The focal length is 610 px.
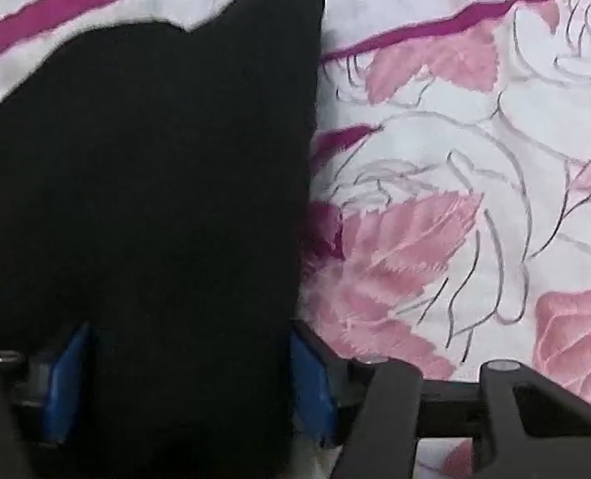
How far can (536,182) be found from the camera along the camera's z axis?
0.593 ft

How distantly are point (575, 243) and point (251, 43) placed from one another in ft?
0.425

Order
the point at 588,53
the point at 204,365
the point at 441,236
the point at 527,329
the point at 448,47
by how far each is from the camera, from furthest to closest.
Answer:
the point at 448,47 → the point at 588,53 → the point at 441,236 → the point at 527,329 → the point at 204,365

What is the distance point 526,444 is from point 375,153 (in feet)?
0.533

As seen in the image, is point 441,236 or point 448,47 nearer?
point 441,236

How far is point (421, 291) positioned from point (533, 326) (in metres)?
0.037

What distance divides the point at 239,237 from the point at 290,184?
0.101 feet

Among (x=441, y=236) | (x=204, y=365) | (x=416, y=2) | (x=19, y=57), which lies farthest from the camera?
(x=19, y=57)

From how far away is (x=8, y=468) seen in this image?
62 millimetres

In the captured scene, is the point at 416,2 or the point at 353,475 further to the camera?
the point at 416,2

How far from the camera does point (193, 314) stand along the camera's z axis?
0.134m

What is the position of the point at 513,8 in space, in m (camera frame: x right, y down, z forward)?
(0.103, -0.101, 0.249)

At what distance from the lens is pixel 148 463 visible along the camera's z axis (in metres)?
0.123

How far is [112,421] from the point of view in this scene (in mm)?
123

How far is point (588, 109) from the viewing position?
0.193 metres

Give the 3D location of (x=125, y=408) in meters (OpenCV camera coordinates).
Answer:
(-0.035, 0.037, 0.123)

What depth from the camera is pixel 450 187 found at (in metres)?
0.196

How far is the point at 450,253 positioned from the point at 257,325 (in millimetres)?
71

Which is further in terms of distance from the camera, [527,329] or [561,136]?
[561,136]

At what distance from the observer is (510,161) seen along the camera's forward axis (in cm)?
19.2

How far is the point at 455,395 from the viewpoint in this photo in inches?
3.77

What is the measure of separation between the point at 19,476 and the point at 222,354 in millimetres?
71

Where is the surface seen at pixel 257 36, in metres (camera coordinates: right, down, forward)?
(-0.013, -0.074, 0.212)
